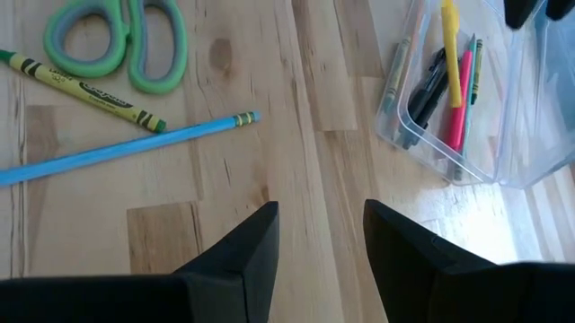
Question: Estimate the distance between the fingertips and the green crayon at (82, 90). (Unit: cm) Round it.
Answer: about 15 cm

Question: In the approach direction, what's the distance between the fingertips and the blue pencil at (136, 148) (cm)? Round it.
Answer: about 7 cm

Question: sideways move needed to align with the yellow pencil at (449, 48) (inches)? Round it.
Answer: right by 6 in

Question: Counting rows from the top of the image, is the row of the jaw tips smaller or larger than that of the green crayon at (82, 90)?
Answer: larger

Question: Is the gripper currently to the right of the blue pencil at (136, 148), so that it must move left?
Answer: yes

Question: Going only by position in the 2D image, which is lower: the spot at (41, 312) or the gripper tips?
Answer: the spot at (41, 312)

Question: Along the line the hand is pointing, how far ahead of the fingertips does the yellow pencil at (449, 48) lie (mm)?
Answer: about 218 mm

